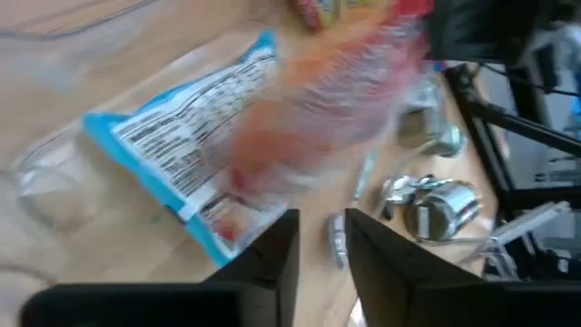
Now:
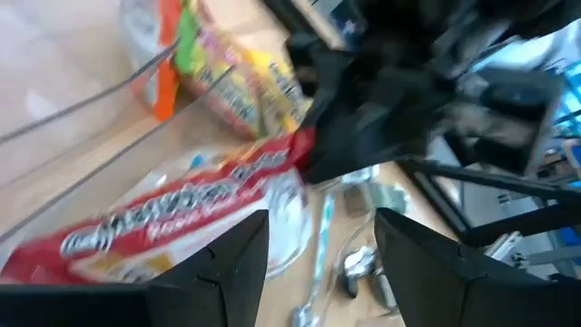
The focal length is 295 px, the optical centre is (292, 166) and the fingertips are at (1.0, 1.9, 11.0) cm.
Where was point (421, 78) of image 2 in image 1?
out of view
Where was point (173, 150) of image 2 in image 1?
[238, 22]
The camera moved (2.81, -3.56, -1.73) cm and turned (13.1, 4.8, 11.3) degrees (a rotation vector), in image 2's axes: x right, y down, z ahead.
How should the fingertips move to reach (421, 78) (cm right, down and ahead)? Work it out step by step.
Same point in image 1: out of view, so can't triangulate
Depth ≈ 15.2 cm
Right of the camera = (x - centre x) × depth / focal length = (421 - 292) × 15.2 / 295 = 6.6 cm
Down from the camera = (y - centre y) × depth / focal length = (78 - 166) × 15.2 / 295 = -4.5 cm
Offset = (right, down, depth) - fingertips = (6.6, -4.5, 15.2) - (1.0, 1.9, 11.0) = (5.6, -6.4, 4.2) cm
Would closing now pinch that exact spot? no
